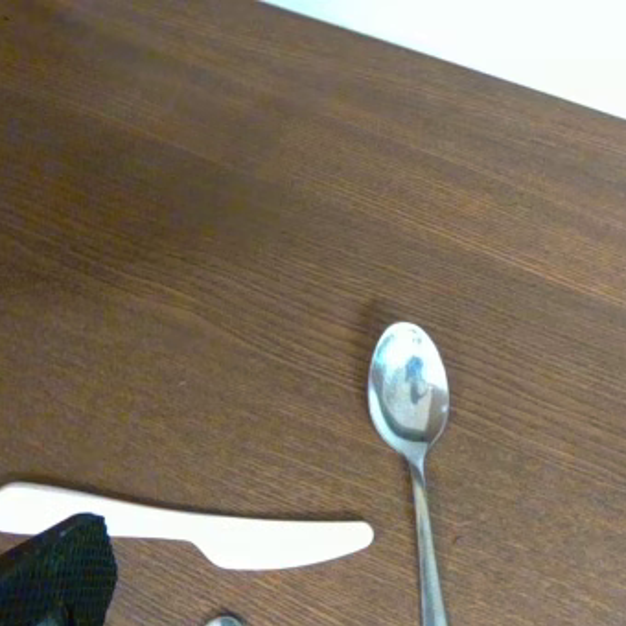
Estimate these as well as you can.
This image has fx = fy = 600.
Input: State whether the white knife at pixel x=247, y=544 appears to the right or left of the fingertips in the image.
(A) left
(B) right
Output: A
Input: For the spoon at pixel x=407, y=374, the stationary target, which direction must the white knife at pixel x=247, y=544 be moved horizontally in the image?
(A) left
(B) right
Output: B
Input: Is the white knife at pixel x=247, y=544 down or up from the spoon at pixel x=407, y=374 as it appears in the image?
(A) down
(B) up
Output: A
